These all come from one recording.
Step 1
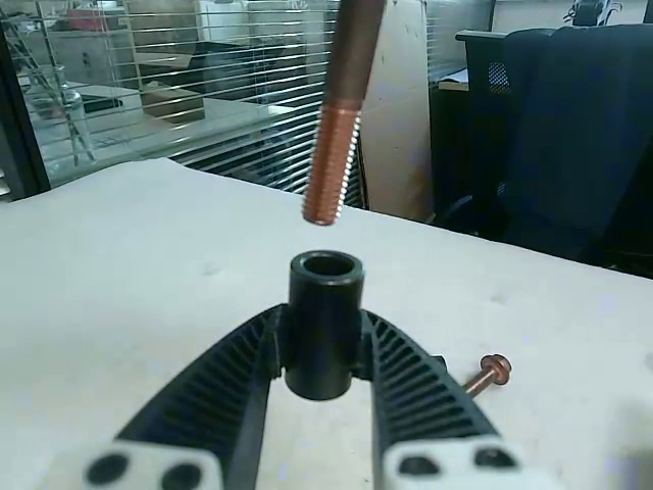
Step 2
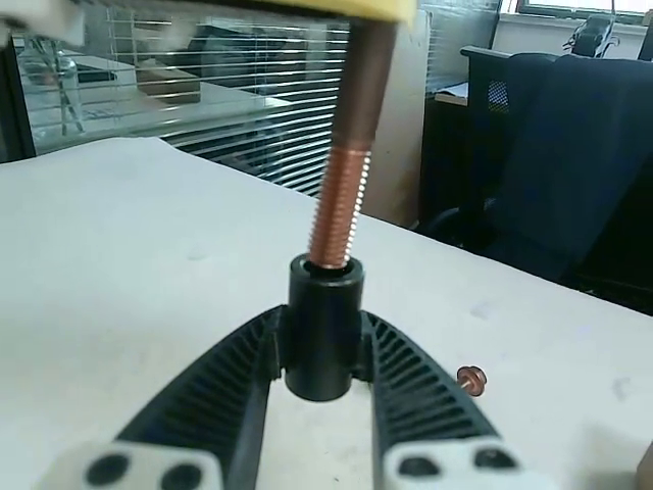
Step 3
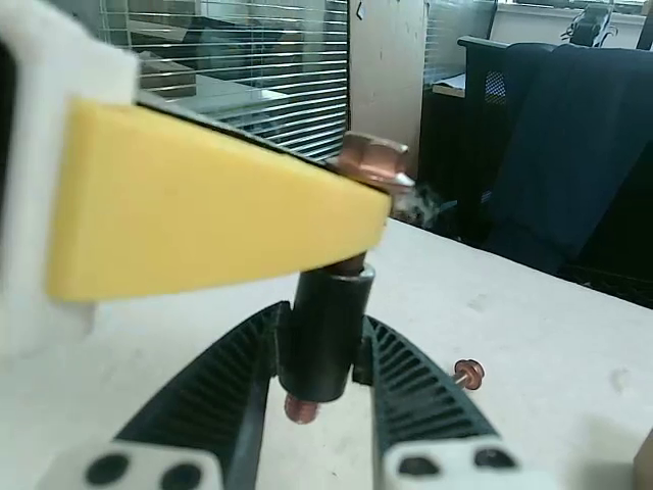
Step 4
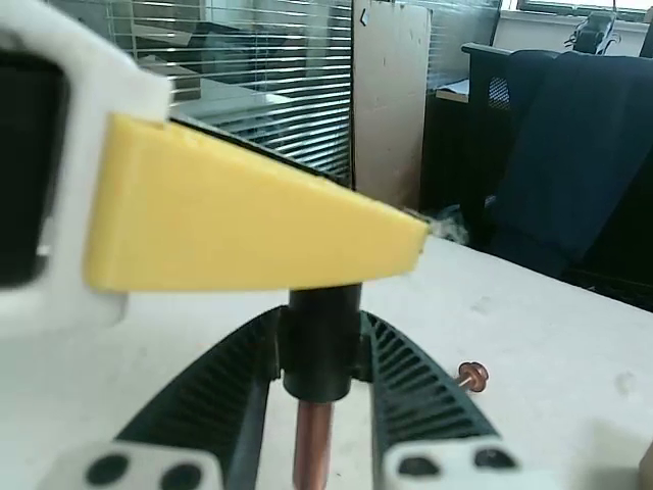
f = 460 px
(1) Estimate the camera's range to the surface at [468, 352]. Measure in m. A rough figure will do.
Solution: 0.36 meters.
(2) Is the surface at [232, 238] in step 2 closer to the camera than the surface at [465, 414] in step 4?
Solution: No.
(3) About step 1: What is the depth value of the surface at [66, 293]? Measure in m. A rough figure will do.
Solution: 0.43 meters.
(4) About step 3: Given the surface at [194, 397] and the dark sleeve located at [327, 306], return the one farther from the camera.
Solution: The dark sleeve located at [327, 306].
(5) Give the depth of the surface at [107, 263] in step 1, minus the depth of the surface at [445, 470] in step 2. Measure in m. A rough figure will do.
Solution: 0.40 meters.
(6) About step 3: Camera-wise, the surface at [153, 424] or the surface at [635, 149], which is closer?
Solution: The surface at [153, 424].
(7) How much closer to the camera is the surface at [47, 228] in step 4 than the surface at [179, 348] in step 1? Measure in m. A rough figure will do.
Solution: 0.29 meters.
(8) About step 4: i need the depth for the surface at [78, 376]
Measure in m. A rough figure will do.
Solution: 0.30 meters.
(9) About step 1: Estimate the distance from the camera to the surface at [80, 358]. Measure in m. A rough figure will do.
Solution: 0.35 meters.
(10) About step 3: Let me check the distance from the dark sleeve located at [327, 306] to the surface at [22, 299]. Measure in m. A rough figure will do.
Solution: 0.07 meters.
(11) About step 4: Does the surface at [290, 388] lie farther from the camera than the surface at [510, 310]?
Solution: No.
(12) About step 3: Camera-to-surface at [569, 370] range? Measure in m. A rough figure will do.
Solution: 0.33 meters.
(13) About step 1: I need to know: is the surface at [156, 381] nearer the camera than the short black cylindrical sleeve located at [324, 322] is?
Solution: No.
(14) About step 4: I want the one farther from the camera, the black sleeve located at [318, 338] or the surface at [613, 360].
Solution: The surface at [613, 360].
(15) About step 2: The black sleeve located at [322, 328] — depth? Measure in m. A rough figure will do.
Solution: 0.12 meters.
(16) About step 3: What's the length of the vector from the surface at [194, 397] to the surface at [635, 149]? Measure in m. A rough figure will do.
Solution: 0.67 meters.
